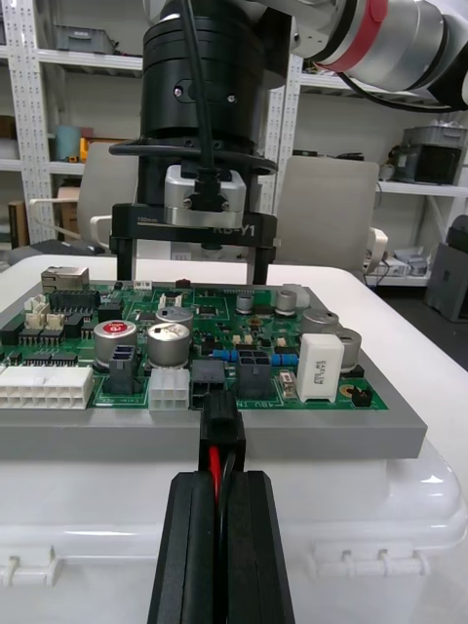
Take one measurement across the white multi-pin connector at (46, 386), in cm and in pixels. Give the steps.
Real size ≈ 1.5 cm
Edge pixels: (46, 368), (46, 408)
Size in pixels = 408 - 368 = 40 px
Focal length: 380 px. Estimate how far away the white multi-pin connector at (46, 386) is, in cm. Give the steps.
Distance from the camera = focal length × real size / size in pixels = 380 × 1.5 / 40 = 14.2 cm
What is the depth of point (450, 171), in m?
2.72
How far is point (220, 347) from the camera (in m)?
0.19
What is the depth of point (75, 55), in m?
2.11
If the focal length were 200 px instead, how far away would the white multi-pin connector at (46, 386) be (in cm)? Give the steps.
Distance from the camera = focal length × real size / size in pixels = 200 × 1.5 / 40 = 7.5 cm
